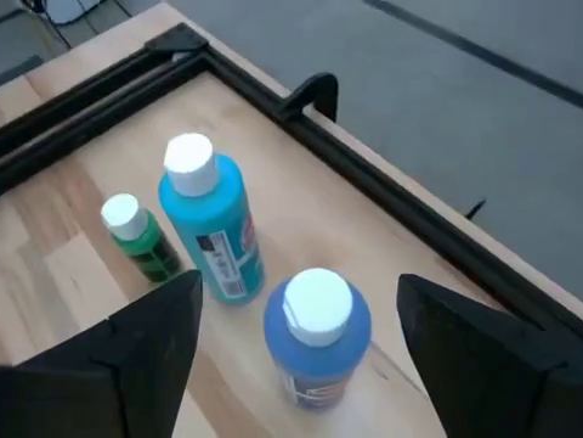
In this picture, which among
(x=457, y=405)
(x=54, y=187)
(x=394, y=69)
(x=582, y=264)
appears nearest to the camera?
(x=457, y=405)

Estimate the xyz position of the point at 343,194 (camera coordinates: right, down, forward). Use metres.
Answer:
(0.049, -0.024, 0.384)

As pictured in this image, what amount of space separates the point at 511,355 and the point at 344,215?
308 mm

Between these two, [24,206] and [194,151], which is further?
[24,206]

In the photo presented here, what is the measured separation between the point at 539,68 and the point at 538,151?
0.482 meters

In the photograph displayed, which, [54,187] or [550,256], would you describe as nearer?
[54,187]

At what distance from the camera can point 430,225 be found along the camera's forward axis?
0.349 m

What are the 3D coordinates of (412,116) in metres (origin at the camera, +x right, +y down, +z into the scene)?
(0.491, -0.420, 1.656)

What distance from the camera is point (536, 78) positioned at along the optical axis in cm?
174.1

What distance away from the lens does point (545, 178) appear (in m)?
1.473

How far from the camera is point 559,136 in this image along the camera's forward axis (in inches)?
61.89

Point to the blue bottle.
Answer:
(316, 338)

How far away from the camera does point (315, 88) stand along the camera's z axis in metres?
0.412

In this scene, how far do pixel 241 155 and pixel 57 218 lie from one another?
0.197m

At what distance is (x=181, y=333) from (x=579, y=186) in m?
1.716

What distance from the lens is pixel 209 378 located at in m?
0.301

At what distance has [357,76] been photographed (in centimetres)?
179.6

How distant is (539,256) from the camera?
1.312m
